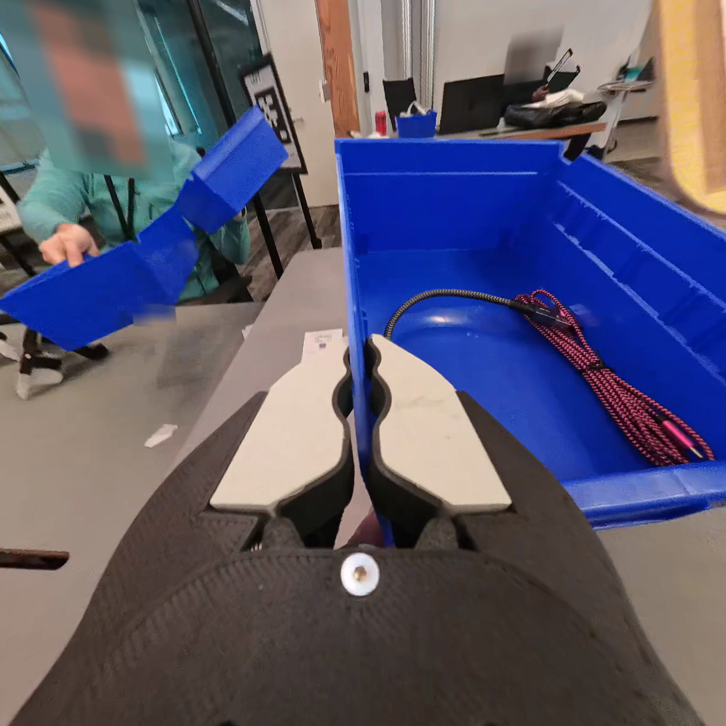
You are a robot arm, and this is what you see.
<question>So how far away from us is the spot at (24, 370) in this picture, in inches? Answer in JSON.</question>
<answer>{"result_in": 22.7}</answer>
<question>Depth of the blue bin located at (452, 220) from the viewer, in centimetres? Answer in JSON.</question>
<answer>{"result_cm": 31.3}</answer>
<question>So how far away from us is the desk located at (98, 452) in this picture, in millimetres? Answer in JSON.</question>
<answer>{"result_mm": 480}</answer>
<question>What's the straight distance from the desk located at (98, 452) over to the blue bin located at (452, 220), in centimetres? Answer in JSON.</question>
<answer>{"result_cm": 60.7}</answer>
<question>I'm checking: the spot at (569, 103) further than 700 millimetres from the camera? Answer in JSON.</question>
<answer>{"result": true}</answer>
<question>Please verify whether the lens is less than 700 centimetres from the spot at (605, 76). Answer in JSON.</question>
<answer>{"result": true}</answer>
